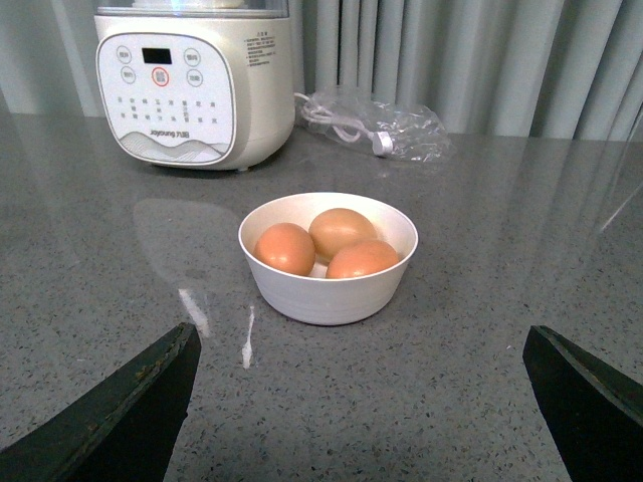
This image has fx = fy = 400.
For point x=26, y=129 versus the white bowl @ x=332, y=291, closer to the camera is the white bowl @ x=332, y=291.
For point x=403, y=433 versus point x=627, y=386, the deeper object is point x=403, y=433.
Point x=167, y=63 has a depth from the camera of 0.389 m.
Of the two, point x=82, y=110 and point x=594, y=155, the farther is point x=82, y=110.
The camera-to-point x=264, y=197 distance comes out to 0.427 m.
